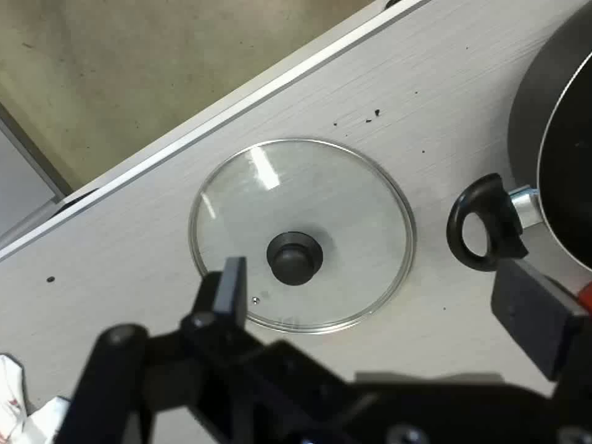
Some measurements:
How far away does the surface at x=111, y=119 sit from the point where this was shot? Measure in mm. No need to be exact.
=> Its depth is about 1388 mm.
How far away does the surface at x=253, y=298 sit from the point where this was shot? Measure in mm. No need to be exact.
=> Its depth is about 550 mm.
How far away does the surface at x=149, y=54 sit from the point where this was shot? Measure in mm. No need to be exact.
=> Its depth is about 1289 mm.
How far away does the surface at x=39, y=79 sit from the point where this was shot? Measure in mm. No need to be exact.
=> Its depth is about 1350 mm.
How far away does the surface at x=239, y=398 sit from the point where this was shot? Measure in mm. No need to be exact.
=> Its depth is about 95 mm.
